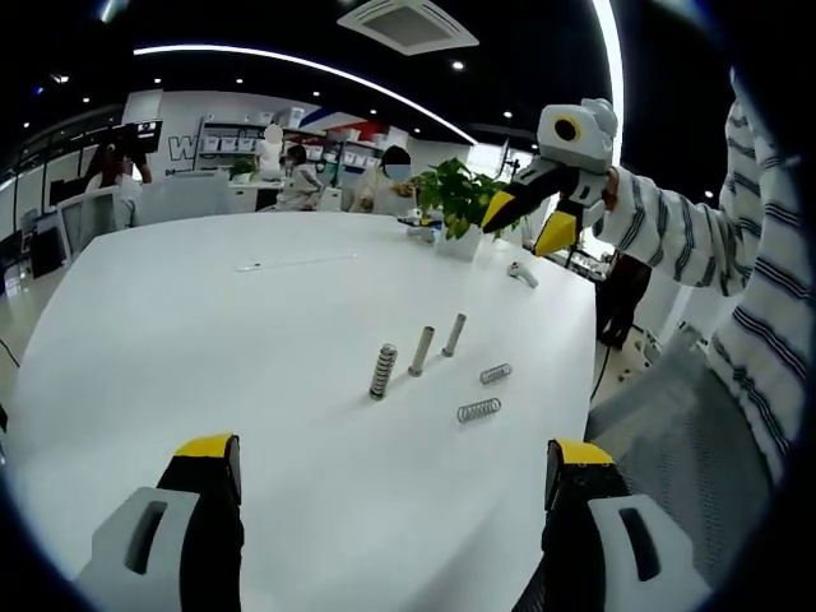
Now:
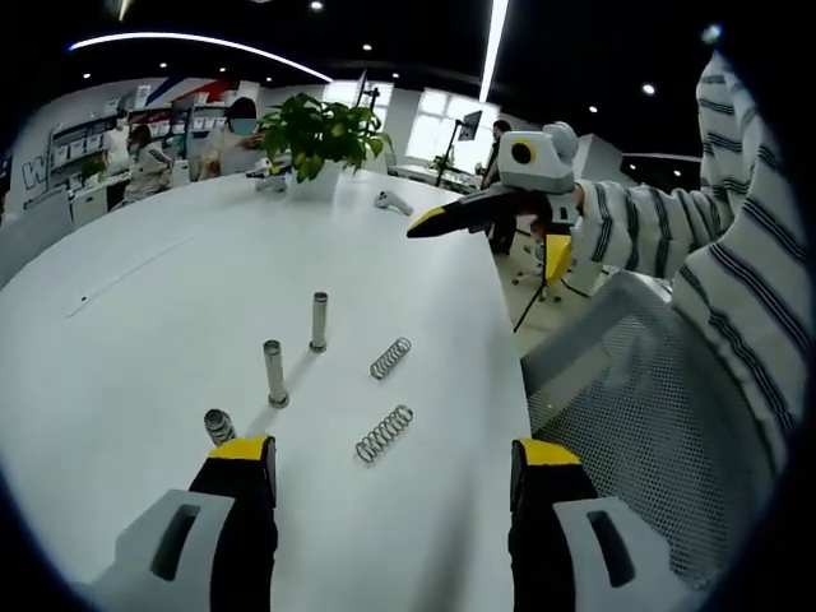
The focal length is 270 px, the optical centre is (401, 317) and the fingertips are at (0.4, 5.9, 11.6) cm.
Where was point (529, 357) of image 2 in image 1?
[597, 409]
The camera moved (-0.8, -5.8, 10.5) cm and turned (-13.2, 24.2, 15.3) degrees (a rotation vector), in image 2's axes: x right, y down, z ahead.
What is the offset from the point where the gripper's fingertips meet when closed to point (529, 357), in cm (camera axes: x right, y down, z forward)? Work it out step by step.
In image 1: (597, 409)
Lens distortion: too large to triangulate
Depth by eye ≈ 29.8 cm
Right of the camera ≈ 15.6 cm
Down from the camera ≈ 4.9 cm
From the fingertips = (right, down, depth) - fingertips = (15.6, 4.9, 29.8) - (0.4, 5.9, 11.6) = (15.2, -1.0, 18.2) cm
Between the fingers? no
